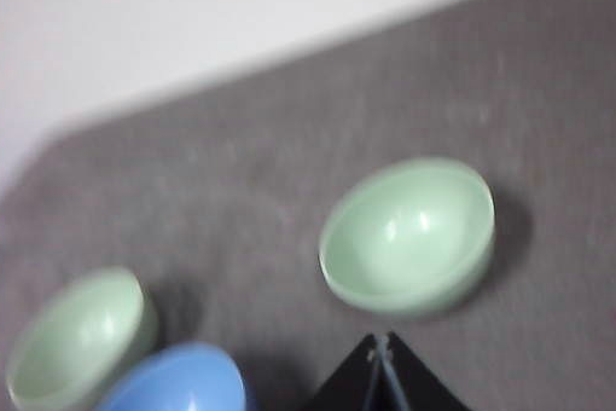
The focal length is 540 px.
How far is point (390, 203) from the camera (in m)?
0.446
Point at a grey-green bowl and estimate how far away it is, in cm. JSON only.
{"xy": [406, 236], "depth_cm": 43.9}
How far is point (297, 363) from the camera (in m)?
0.428
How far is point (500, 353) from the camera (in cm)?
36.4
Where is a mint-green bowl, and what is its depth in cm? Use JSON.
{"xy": [80, 337], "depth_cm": 52.8}
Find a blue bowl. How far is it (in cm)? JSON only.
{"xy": [169, 406], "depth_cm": 42.4}
